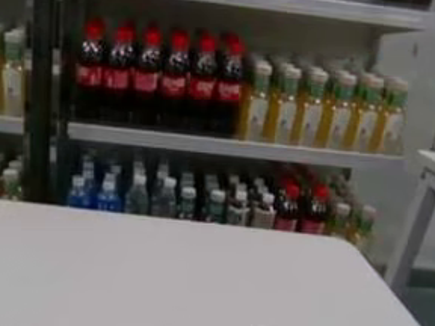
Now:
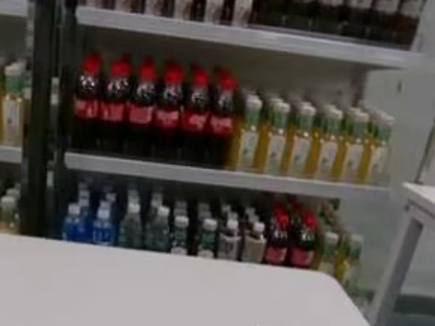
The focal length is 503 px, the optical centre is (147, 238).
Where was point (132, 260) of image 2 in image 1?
[139, 231]
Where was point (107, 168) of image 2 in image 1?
[112, 138]
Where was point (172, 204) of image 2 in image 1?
[179, 175]
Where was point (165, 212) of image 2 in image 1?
[171, 183]
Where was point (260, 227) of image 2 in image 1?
[269, 198]
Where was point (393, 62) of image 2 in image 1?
[409, 23]
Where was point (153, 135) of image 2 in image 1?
[158, 103]
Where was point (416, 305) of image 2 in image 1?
[429, 279]
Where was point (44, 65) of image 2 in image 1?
[45, 32]
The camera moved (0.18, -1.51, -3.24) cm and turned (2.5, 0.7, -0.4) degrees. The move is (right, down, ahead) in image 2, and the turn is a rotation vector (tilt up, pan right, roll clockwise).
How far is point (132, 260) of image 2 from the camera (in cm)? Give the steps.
Match in image 1: (139, 231)
Lens distortion: small
With the camera's turn undone = (139, 231) rotated by (-2.5, -0.7, 0.4) degrees = (133, 253)
Shift in y = 253 - 260 = -7 px, too small to triangulate
Estimated depth: about 61.4 cm
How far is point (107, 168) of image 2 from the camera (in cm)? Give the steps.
Match in image 1: (112, 138)
Lens distortion: small
With the camera's turn undone = (112, 138) rotated by (-2.5, -0.7, 0.4) degrees = (107, 160)
Shift in y = 160 - 168 = -8 px, too small to triangulate
Estimated depth: about 131.6 cm
